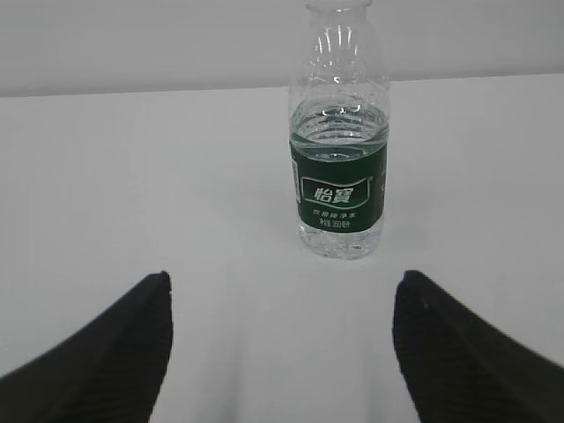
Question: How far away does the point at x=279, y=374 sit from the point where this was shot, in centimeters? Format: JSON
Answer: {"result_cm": 23.3}

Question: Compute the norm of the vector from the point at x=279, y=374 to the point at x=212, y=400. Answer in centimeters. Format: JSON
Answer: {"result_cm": 3.7}

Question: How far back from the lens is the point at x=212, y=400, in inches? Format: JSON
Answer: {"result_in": 8.8}

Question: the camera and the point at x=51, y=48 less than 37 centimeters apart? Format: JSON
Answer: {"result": false}

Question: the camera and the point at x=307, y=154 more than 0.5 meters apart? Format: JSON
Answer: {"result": false}

